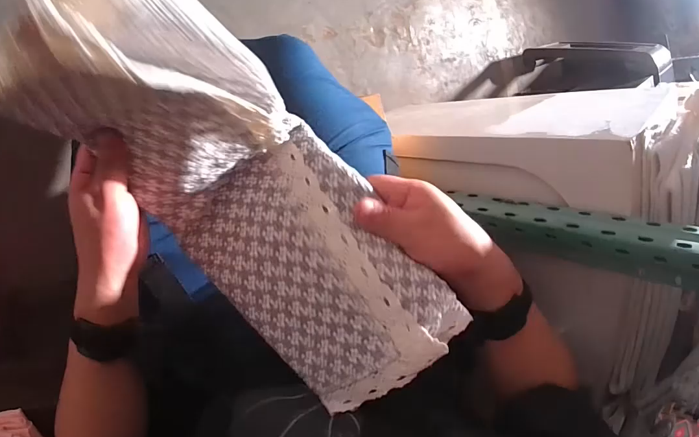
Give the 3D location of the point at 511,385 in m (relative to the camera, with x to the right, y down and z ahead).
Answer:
(0.174, 0.175, 0.363)

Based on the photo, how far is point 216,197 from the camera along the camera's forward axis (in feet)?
1.15

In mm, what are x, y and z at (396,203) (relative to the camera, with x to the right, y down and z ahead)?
(40, -12, 334)

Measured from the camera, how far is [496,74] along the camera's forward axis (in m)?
1.79

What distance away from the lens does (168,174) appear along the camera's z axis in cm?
29.6

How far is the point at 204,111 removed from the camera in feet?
0.86

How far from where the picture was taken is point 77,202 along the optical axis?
10.30 inches

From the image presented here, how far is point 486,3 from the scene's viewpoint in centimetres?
173.3

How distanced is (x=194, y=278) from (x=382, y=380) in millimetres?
216

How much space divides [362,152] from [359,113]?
5.4cm

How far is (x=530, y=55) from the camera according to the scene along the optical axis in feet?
5.91

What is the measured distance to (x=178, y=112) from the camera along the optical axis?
252 mm

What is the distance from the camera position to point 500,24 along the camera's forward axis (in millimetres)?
1811

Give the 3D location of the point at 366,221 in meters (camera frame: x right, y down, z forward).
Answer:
(0.013, 0.002, 0.319)
